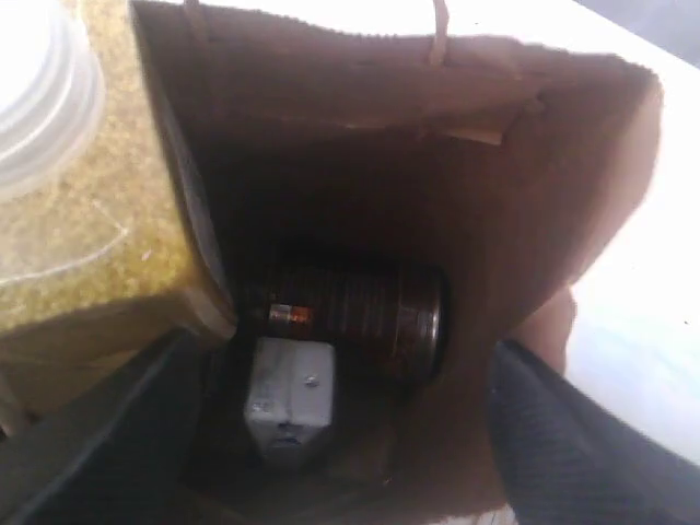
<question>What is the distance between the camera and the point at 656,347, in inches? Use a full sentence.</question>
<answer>The depth of the point at 656,347 is 15.5 in.</answer>
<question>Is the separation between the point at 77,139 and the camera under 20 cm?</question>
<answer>Yes</answer>
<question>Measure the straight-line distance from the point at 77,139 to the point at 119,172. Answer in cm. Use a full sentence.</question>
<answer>The estimated distance from the point at 119,172 to the point at 77,139 is 1.2 cm.</answer>
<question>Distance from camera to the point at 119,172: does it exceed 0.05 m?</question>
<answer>Yes</answer>
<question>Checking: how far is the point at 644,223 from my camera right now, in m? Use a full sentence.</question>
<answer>The distance between the lens and the point at 644,223 is 0.423 m.</answer>
